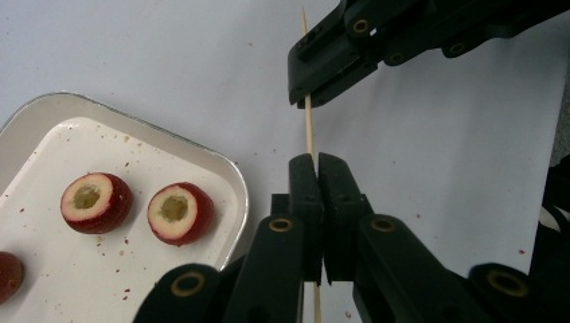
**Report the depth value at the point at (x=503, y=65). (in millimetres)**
177mm.

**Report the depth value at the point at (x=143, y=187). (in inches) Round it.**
6in.

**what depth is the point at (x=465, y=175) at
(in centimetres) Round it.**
16cm.

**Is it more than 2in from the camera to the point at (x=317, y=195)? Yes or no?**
Yes.

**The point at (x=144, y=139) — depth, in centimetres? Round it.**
17cm.

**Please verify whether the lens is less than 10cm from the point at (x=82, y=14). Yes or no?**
No.

